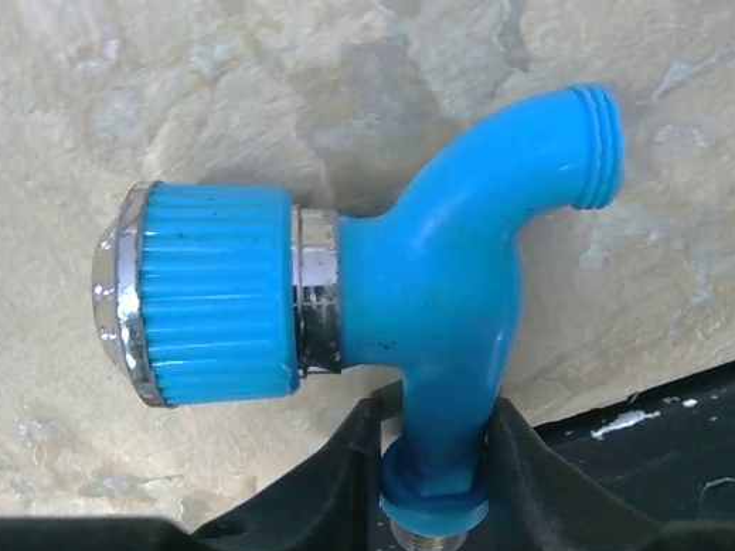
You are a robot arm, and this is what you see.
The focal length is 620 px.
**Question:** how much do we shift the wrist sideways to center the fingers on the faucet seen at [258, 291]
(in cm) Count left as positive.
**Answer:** +2.8

